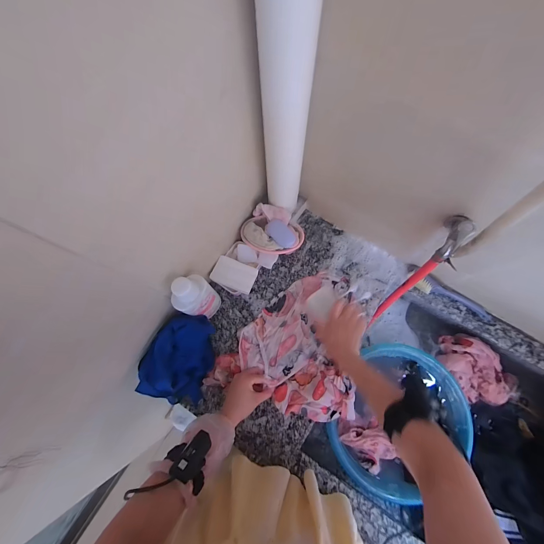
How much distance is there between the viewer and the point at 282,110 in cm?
41.7

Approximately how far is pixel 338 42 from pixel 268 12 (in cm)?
14.1

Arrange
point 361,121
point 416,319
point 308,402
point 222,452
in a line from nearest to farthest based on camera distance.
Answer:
point 361,121 < point 222,452 < point 308,402 < point 416,319

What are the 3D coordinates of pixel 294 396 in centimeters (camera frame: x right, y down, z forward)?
(5.3, 29.1, 62.2)

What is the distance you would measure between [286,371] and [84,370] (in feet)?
1.32

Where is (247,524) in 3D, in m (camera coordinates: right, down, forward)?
(-0.036, 0.378, 0.398)

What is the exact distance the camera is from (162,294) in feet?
1.69

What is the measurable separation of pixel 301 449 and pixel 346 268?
44.5 cm

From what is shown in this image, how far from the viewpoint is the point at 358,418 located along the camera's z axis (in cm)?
69.7

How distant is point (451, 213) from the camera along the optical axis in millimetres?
477

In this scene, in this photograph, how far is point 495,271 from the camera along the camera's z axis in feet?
2.87

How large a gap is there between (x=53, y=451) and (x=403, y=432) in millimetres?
578

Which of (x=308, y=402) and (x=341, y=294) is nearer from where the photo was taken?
(x=308, y=402)

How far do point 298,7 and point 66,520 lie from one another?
5.591 ft

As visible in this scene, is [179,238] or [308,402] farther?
[308,402]

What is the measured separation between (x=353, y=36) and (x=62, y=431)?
76.3 cm

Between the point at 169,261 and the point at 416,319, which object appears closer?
the point at 169,261

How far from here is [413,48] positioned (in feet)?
1.18

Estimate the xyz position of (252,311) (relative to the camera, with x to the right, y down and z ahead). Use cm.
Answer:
(-4.9, 10.2, 68.5)

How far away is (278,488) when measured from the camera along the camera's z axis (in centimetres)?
47.9

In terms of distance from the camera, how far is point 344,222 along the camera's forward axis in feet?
2.47

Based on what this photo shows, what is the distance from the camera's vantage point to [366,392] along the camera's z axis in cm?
71.9

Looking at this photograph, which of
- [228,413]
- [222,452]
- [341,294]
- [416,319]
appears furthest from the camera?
[416,319]
